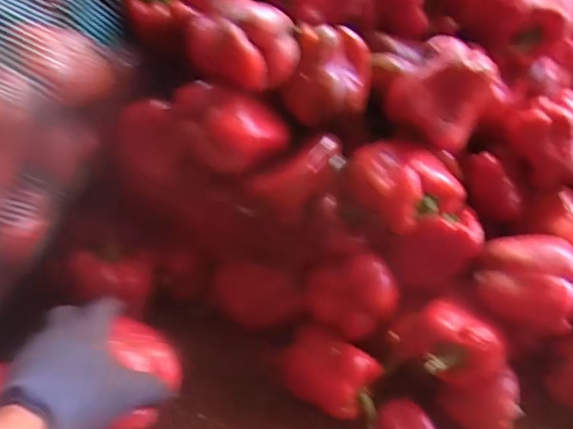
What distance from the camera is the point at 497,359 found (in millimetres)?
521

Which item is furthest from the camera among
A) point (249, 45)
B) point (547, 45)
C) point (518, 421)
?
point (547, 45)

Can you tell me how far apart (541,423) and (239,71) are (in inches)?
18.39

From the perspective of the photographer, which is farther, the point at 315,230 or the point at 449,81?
the point at 315,230

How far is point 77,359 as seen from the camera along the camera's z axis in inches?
17.46

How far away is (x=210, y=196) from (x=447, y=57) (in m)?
0.284

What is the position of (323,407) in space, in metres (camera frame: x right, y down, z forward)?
(0.040, 0.210, 0.588)

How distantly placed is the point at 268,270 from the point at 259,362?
10.3cm

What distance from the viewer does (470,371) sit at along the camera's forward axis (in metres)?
0.518

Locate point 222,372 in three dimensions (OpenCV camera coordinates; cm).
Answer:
(-7.2, 17.8, 61.0)

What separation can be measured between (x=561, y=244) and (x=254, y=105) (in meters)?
0.330

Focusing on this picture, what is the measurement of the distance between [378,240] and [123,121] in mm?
302

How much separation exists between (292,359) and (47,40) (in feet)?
1.352

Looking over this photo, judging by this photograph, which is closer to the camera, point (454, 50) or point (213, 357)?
point (454, 50)

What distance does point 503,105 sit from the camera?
0.568 m

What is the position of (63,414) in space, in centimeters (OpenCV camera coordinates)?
(-16.2, 14.6, 39.3)

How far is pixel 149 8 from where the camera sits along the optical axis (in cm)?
56.6

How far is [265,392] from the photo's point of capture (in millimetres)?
600

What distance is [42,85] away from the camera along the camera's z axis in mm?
501

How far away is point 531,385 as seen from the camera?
0.565 metres

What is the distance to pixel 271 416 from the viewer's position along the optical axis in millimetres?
593

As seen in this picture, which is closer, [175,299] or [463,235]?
[463,235]

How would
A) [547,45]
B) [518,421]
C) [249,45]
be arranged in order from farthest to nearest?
[547,45]
[518,421]
[249,45]
